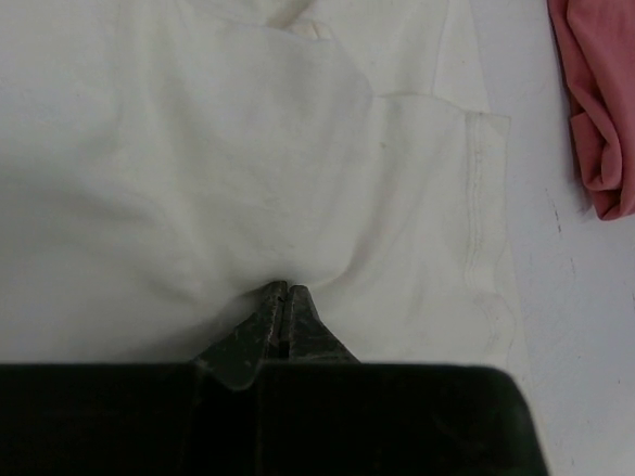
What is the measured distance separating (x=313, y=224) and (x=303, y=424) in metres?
0.13

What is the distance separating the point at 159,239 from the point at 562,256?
0.25m

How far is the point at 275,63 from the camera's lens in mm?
150

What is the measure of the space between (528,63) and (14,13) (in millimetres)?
256

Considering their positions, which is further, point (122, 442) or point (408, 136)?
point (408, 136)

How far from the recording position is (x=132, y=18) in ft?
0.41

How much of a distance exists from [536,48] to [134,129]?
0.25 m

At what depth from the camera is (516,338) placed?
0.24 m

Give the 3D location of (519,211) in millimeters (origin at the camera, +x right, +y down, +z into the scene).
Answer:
(116, -15, 247)

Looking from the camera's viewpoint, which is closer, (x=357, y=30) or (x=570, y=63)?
(x=357, y=30)

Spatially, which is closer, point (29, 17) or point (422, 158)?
point (29, 17)

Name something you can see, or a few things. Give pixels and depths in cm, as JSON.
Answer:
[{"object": "fabric", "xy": [182, 145], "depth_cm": 13.3}, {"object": "red t-shirt", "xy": [611, 91], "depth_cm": 26.0}]

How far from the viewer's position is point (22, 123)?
11.0 cm

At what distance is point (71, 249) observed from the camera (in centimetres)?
11.7

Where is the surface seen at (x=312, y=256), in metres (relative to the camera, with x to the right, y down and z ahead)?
(-0.002, 0.007, 0.155)

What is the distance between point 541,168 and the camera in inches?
10.31

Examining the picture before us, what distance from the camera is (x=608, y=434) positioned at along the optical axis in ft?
1.01

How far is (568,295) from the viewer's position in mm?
278
